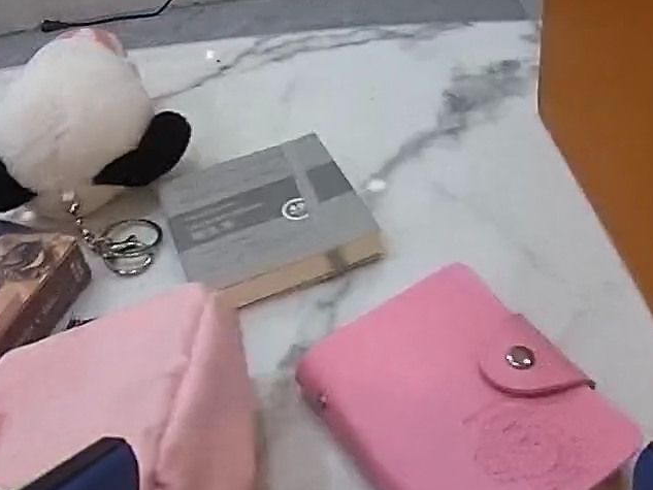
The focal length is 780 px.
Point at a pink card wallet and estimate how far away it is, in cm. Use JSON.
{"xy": [462, 414], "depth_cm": 24.4}
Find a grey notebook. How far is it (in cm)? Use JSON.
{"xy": [267, 223], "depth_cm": 32.3}
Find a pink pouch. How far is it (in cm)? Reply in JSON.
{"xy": [158, 371], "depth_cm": 21.0}
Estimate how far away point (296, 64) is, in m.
0.449
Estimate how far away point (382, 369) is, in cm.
26.0
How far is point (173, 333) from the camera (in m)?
0.222
